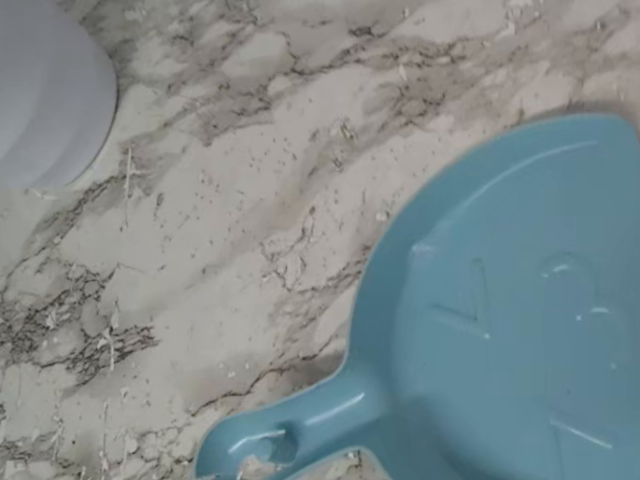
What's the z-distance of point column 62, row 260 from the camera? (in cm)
around 43.5 centimeters
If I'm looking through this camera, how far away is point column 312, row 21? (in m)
around 0.358 meters
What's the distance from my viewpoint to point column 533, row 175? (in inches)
around 9.4 inches
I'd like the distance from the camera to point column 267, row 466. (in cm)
around 28.0 centimeters
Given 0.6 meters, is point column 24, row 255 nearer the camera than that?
yes
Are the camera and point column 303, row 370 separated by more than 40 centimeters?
no
